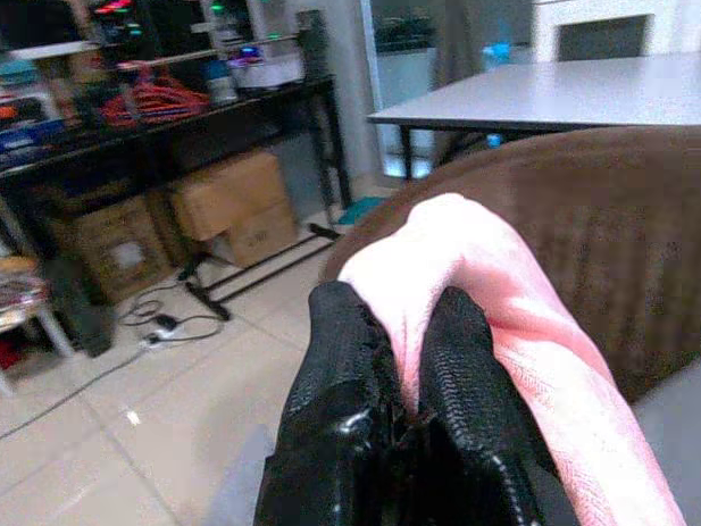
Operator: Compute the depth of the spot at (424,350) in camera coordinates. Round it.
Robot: 7 centimetres.
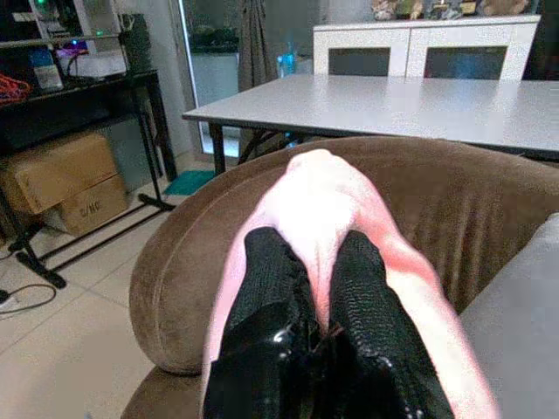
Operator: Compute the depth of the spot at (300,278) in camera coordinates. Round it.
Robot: 7 centimetres.
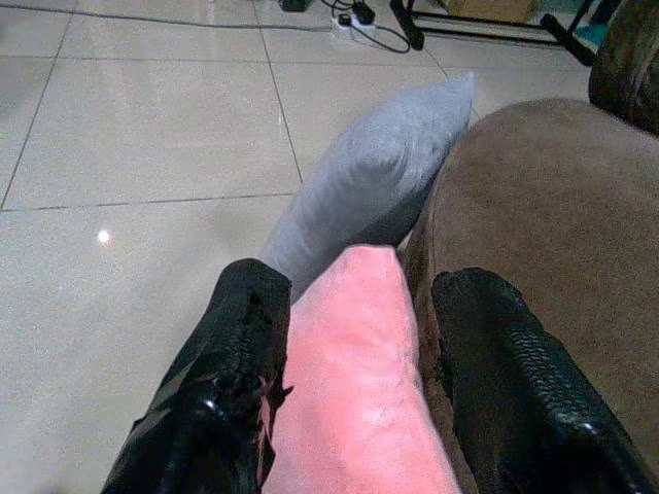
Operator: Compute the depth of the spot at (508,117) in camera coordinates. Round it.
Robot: 47 centimetres.
